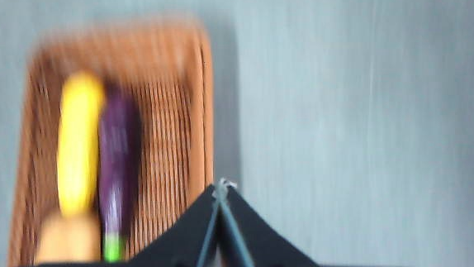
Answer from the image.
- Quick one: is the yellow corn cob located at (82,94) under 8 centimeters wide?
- Yes.
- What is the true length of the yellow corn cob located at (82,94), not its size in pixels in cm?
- About 14 centimeters.
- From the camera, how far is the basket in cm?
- About 41 centimeters.
